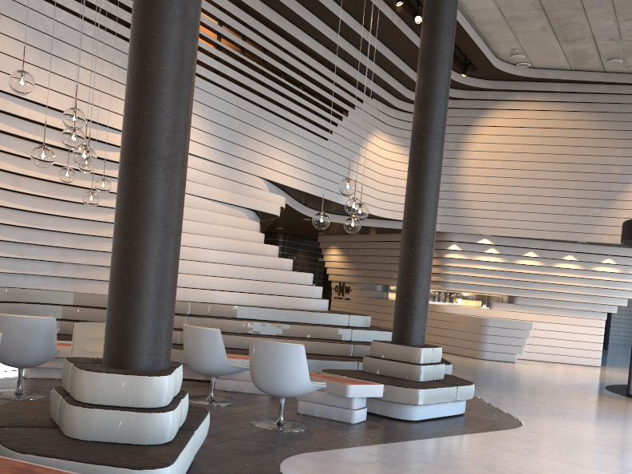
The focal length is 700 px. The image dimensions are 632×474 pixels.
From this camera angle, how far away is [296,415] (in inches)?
263

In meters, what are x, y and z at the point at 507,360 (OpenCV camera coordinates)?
(4.15, 2.66, 15.06)

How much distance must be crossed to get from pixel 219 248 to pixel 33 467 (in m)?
6.78

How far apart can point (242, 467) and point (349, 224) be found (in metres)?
2.80

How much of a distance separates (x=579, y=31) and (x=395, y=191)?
481cm

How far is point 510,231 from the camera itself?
599 inches

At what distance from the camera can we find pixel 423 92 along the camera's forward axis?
25.8ft

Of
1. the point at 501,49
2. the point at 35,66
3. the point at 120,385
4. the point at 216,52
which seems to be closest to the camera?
the point at 120,385

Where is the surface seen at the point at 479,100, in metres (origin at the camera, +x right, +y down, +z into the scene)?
(3.55, -2.94, 15.60)

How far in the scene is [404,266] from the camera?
7.76 m

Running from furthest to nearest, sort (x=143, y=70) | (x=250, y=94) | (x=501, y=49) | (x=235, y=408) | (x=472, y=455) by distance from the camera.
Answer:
(x=501, y=49) → (x=250, y=94) → (x=235, y=408) → (x=472, y=455) → (x=143, y=70)

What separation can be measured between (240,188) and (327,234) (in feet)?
29.1

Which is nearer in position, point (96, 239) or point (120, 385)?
point (120, 385)

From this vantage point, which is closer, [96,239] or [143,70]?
[143,70]

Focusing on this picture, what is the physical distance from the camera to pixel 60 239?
8.44 meters

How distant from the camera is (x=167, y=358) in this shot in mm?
3904

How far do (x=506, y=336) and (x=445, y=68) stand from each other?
8.68 meters

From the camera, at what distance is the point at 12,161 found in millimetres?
7504

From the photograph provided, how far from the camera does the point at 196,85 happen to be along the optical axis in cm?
972

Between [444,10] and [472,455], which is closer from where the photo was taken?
[472,455]

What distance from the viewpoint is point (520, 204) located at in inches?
599

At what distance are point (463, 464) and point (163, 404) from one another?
2.64m

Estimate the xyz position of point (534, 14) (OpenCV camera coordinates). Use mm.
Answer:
(3671, -3715, 12279)
